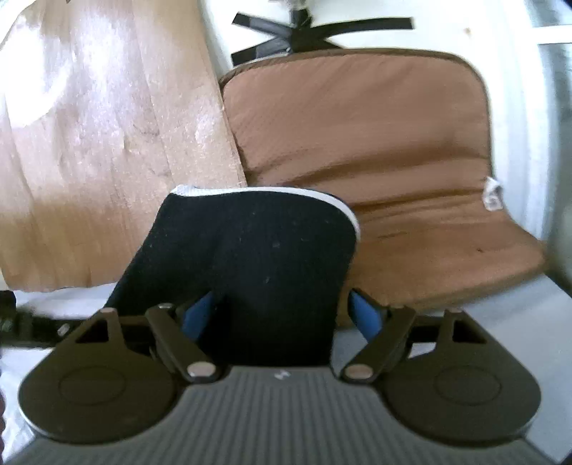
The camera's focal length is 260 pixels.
The spot at x=157, y=320 — depth?
[A] 14.8 centimeters [B] 4.2 centimeters [C] 7.9 centimeters
Answer: C
In three-dimensional space, how far apart are the spot at x=62, y=201 and the spot at x=123, y=166?
[A] 16.8 centimeters [B] 77.3 centimeters [C] 28.0 centimeters [D] 46.5 centimeters
Answer: A
From the camera, how far is the spot at x=399, y=253?
[A] 46.3 centimeters [B] 24.7 centimeters
Answer: B
How much distance separates the camera from the spot at x=91, y=161?
[A] 22.2 centimeters [B] 32.6 centimeters
Answer: B
I want to know how far the spot at x=62, y=201 is from the camera.
[A] 16.8 centimeters [B] 35.0 centimeters [C] 8.1 centimeters [D] 72.7 centimeters
Answer: B
Does the camera see the spot at x=145, y=303 from a shorter distance than the spot at x=260, y=181?
[A] Yes [B] No
Answer: A
How far is the spot at x=123, y=166 from me, looking through this camera?
[A] 32.4 centimeters [B] 16.2 centimeters [C] 65.1 centimeters
Answer: A
